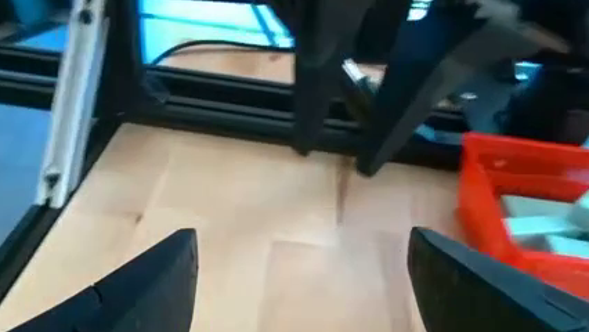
Q1. is the surface at (249, 293) further away than 19 cm from cam
A. No B. Yes
A1. B

Q2. Determine whether the surface at (526, 318) is located at a distance greater than 10 cm from the camera.
A. No B. Yes
A2. A

Q3. What's the camera's distance to the surface at (480, 109)?
A. 41.8 cm B. 85.8 cm
A3. A

Q4. Could you check which is nearer to the camera, the surface at (165, 223) or the surface at (459, 281)?
A. the surface at (165, 223) B. the surface at (459, 281)
A4. B

